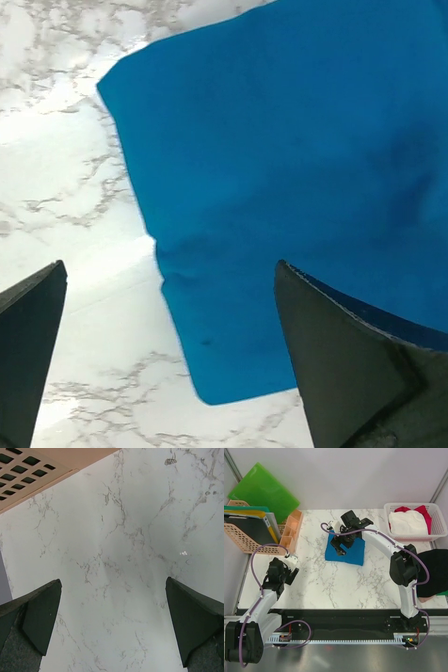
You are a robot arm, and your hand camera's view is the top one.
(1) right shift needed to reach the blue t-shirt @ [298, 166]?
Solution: yes
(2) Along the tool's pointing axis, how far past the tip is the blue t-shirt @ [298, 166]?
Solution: approximately 0.079 meters
